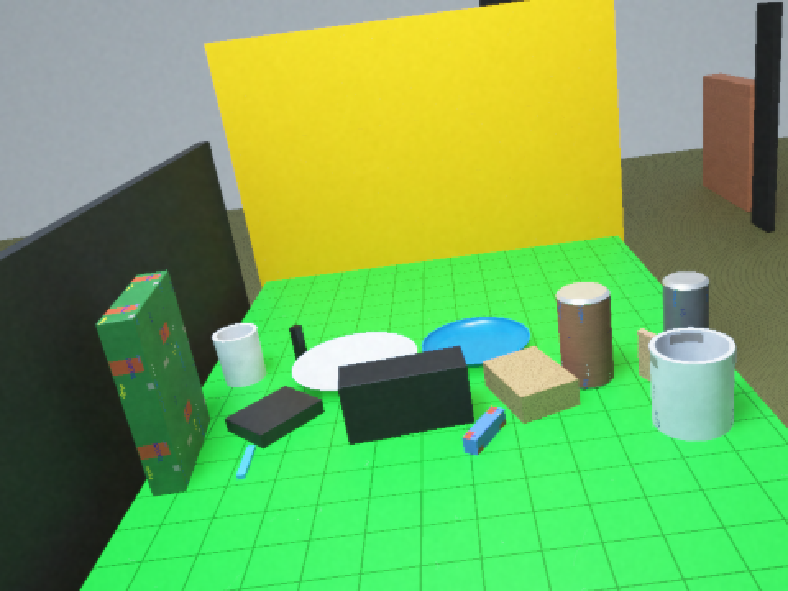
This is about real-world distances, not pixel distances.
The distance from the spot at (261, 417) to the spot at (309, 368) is 15 cm.
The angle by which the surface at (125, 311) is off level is 1 degree.
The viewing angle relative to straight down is 70 degrees.
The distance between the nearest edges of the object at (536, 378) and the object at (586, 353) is 1 cm.
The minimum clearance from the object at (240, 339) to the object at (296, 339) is 5 cm.
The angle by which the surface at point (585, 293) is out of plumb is 88 degrees.
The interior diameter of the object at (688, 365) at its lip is 8 cm.
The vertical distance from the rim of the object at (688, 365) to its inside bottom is 9 cm.
